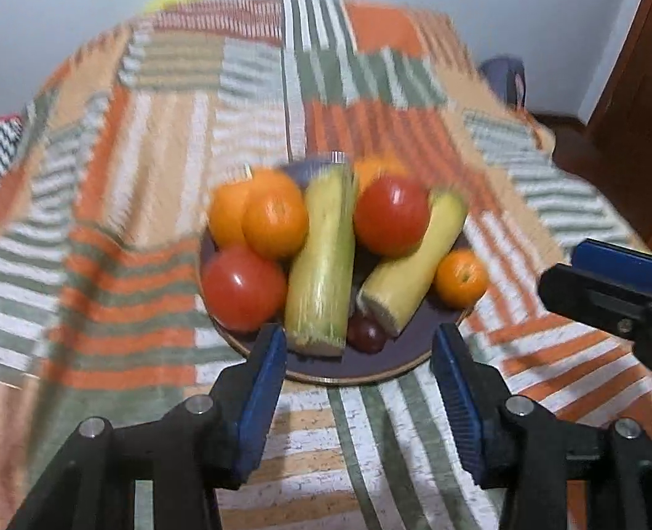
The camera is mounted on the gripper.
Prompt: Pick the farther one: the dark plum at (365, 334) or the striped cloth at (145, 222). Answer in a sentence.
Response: The striped cloth is the farther one.

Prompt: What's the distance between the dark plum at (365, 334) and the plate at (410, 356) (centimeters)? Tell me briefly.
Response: Roughly 3.0 centimeters.

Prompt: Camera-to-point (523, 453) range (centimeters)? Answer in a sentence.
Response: That's 6.1 centimeters.

